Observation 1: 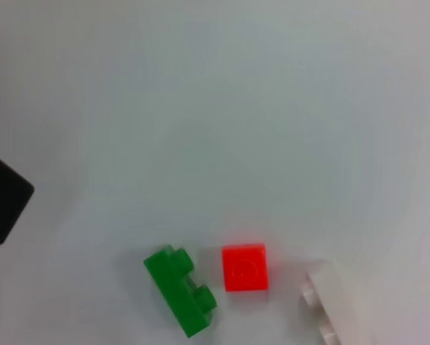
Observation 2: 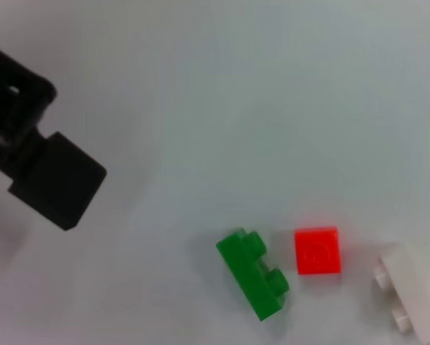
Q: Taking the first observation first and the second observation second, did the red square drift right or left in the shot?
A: Right
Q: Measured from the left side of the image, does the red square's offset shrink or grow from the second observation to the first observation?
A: Shrink
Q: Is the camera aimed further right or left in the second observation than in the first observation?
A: Left
